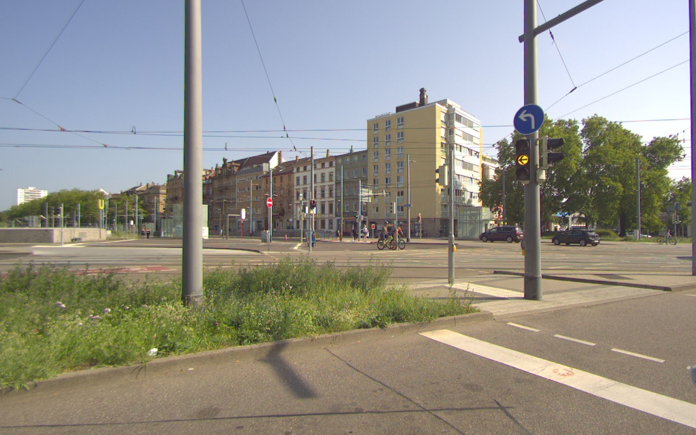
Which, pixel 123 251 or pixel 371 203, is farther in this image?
pixel 371 203

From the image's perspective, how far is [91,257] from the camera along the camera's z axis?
54.7ft

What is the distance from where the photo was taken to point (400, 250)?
69.7 ft

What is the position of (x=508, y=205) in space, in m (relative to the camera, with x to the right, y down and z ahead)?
(26.65, -1.89, 60.74)

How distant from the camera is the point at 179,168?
5540 millimetres

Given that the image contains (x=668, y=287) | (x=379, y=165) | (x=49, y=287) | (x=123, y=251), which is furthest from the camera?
(x=379, y=165)

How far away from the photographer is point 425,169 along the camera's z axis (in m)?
65.9

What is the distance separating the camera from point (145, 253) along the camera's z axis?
18.8 metres

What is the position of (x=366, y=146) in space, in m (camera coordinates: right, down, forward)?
(3.71, -13.95, 75.19)

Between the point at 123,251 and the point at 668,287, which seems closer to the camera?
the point at 668,287

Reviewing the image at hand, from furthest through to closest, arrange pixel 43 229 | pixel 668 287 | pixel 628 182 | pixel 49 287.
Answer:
pixel 628 182, pixel 43 229, pixel 668 287, pixel 49 287

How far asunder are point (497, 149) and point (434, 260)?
59.4 meters

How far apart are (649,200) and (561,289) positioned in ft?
220

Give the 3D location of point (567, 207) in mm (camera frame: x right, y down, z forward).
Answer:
(41477, -1709, 68949)

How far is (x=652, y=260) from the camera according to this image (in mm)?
15369

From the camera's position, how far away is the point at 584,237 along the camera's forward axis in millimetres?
32196

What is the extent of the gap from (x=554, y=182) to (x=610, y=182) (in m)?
7.55

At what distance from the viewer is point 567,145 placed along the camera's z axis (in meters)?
54.6

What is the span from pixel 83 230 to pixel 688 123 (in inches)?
1866

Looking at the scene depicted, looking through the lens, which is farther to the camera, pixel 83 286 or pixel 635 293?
pixel 635 293

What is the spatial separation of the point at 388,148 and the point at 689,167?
61.7 metres

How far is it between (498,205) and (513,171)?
6241cm

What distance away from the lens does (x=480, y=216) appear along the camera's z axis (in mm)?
47801
